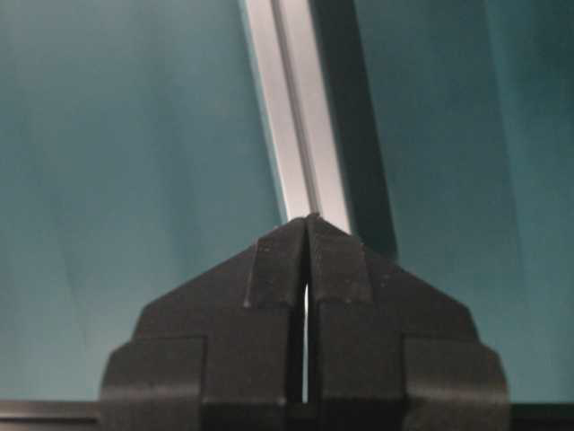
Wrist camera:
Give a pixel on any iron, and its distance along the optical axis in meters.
I don't see any iron in this image.

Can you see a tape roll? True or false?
false

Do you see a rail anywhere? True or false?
true

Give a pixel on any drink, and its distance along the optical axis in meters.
I can't tell, because I don't see any drink.

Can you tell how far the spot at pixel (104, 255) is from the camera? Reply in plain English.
Depth: 0.356 meters.

